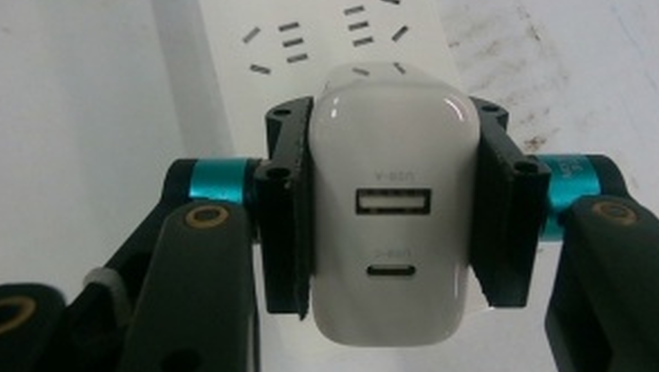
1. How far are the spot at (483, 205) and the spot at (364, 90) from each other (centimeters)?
approx. 3.2 cm
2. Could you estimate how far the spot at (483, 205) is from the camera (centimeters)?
approx. 9.5 cm
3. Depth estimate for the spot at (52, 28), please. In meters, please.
approx. 0.213 m
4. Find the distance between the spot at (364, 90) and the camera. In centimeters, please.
approx. 9.3 cm
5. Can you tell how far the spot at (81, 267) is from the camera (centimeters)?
approx. 20.4 cm
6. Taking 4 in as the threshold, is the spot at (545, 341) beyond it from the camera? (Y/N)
Y
